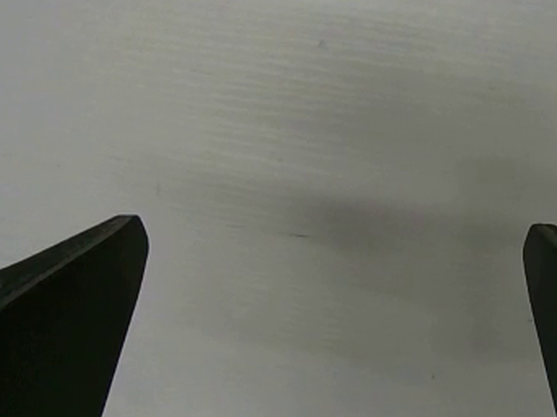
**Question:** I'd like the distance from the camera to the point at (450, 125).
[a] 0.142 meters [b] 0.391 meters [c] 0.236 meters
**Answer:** [c]

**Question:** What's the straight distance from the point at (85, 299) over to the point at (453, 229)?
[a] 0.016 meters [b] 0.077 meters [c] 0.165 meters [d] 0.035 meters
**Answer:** [c]

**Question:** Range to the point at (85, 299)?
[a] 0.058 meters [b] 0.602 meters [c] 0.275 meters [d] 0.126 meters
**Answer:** [d]

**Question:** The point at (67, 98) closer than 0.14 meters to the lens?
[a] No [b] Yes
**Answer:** [a]

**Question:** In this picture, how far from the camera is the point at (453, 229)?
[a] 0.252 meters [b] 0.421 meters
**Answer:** [a]

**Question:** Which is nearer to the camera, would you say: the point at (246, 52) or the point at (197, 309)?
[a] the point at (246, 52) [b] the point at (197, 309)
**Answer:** [a]

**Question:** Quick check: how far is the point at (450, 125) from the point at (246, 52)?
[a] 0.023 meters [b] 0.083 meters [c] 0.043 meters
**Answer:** [b]

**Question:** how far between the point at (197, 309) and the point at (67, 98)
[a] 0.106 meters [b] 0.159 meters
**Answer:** [a]

